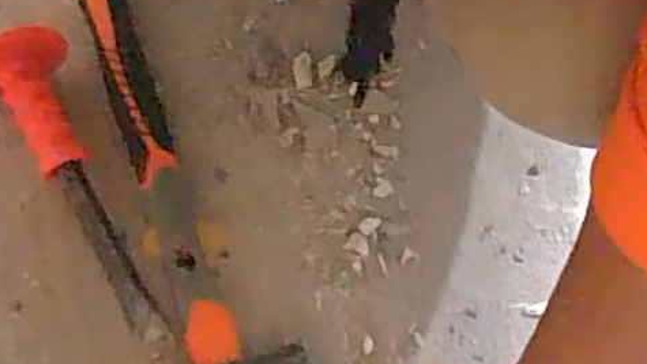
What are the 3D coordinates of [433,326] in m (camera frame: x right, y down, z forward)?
(0.073, 0.095, 0.568)

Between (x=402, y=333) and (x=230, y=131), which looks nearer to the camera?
(x=402, y=333)

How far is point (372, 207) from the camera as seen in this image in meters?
0.60

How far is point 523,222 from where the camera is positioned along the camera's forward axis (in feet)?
1.97

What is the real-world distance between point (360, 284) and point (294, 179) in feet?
0.30

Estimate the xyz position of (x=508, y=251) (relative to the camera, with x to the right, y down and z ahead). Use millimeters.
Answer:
(128, 48, 591)

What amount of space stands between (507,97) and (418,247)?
223mm

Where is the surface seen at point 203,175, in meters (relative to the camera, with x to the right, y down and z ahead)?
(-0.085, -0.005, 0.623)

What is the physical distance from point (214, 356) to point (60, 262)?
0.424ft

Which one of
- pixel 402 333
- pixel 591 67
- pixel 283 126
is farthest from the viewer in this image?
pixel 283 126

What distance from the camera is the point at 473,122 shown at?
62.8 centimetres

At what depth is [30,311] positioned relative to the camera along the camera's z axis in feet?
1.90

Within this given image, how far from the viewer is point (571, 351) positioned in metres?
0.39

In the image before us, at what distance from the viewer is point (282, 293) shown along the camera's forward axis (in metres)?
0.58

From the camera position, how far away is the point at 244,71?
0.66 metres

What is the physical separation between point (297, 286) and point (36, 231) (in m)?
0.18

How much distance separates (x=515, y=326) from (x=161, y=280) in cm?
23.6

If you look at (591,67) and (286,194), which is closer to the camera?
(591,67)

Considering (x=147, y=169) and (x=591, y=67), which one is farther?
(x=147, y=169)

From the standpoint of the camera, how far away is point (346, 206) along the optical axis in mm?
605

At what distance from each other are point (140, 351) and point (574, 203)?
0.31 metres

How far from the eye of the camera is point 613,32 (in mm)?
348

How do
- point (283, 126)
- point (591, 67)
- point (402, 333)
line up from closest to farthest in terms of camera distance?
point (591, 67), point (402, 333), point (283, 126)
